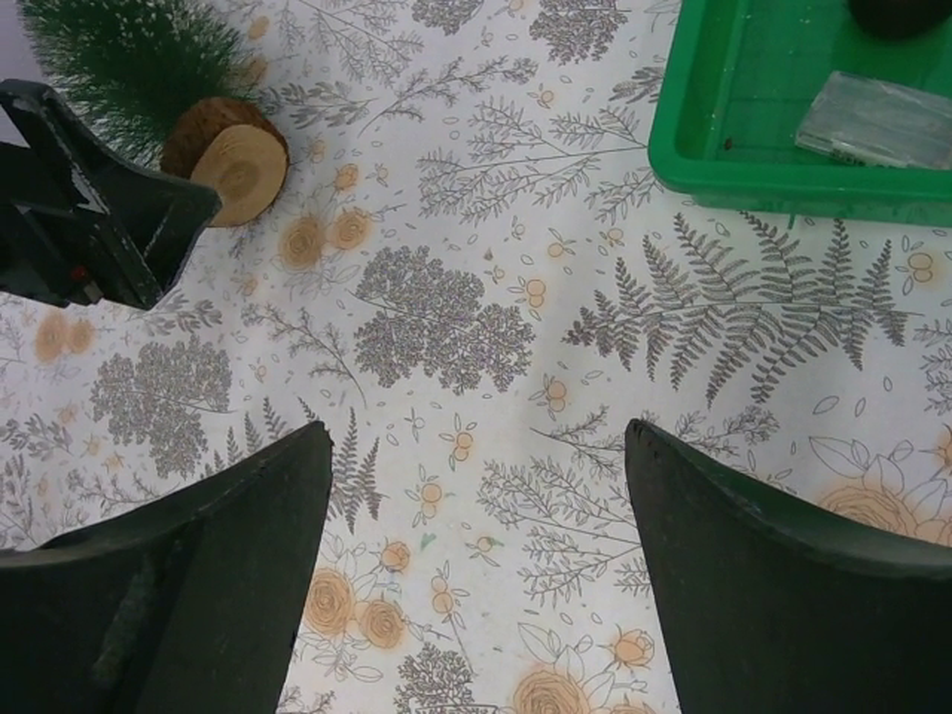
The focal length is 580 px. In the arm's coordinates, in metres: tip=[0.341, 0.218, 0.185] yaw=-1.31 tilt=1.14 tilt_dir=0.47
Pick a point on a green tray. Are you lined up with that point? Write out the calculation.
Green tray: at (751, 60)
Going straight down, the gripper lands at: (617, 467)
Error right in the picture ≈ 0.085 m
Error up in the picture ≈ 0.206 m
Picture right, in the arm's axes = (cos(yaw), sin(yaw)) = (cos(-1.31), sin(-1.31)) = (0.258, -0.966)
Picture up, in the arm's axes = (-sin(yaw), cos(yaw)) = (0.966, 0.258)
Move = error right × picture right + error up × picture up = 0.085 × (0.258, -0.966) + 0.206 × (0.966, 0.258) = (0.221, -0.029) m
Target = tip + move = (0.341, 0.218) + (0.221, -0.029) = (0.562, 0.189) m
Length of the move = √(0.221² + (-0.029)²) = 0.223 m
Lined up (within 0.02 m)? 0.223 ≥ 0.02, so no
